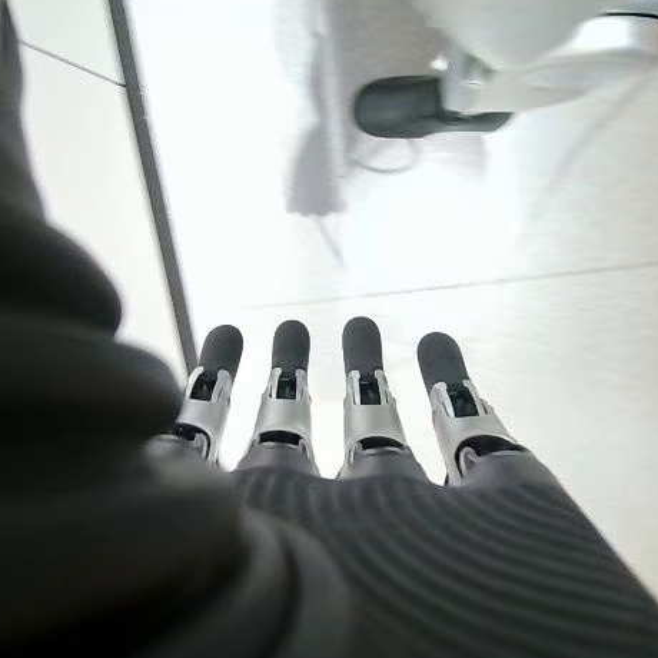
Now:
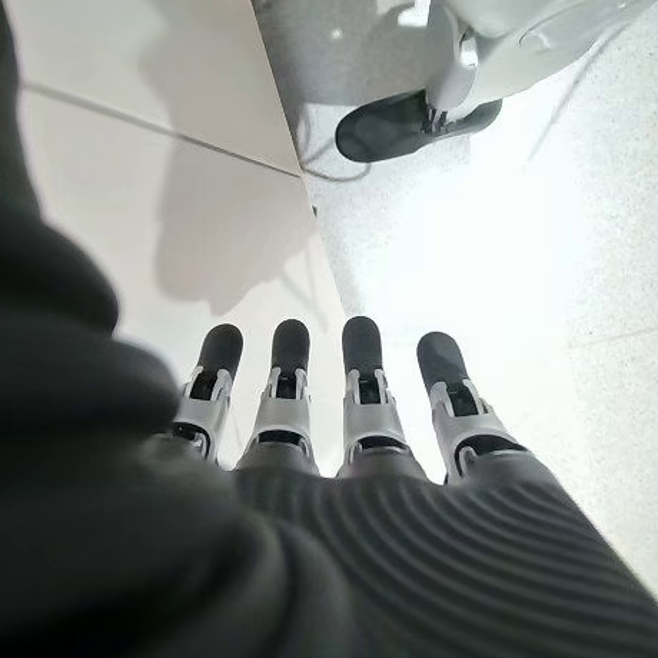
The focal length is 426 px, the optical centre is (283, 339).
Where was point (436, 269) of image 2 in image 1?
[272, 208]
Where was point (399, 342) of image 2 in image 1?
[237, 275]
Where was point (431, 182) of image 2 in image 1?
[271, 123]
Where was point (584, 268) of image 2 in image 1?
[394, 222]
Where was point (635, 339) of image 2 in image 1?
[433, 294]
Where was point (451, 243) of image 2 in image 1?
[285, 185]
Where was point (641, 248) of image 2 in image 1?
[443, 209]
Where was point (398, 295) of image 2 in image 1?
[238, 229]
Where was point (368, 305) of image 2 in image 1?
[211, 235]
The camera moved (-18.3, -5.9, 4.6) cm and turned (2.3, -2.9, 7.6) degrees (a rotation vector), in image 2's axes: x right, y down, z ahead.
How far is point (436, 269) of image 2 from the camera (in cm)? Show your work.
In image 1: (272, 208)
Lens distortion: small
With the camera's turn undone = (272, 208) rotated by (-2.3, 2.9, -7.6) degrees = (278, 228)
Parallax in x = 278 - 436 = -158 px
Pixels from centre = 278 - 283 = -5 px
Depth = (focal length * move right - pixels from centre * move ahead) / parallax = (426 * (-18.3) - (-5) * 4.6) / (-158) = (-7795.8 - (-23)) / (-158) = -7772.8 / (-158) = 49.2 cm
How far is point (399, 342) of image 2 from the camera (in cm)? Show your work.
In image 1: (237, 275)
Lens distortion: small
With the camera's turn undone = (237, 275) rotated by (-2.3, 2.9, -7.6) degrees = (252, 298)
Parallax in x = 252 - 399 = -147 px
Pixels from centre = 252 - 283 = -31 px
Depth = (focal length * move right - pixels from centre * move ahead) / parallax = (426 * (-18.3) - (-31) * 4.6) / (-147) = (-7795.8 - (-142.6)) / (-147) = -7653.2 / (-147) = 52.1 cm
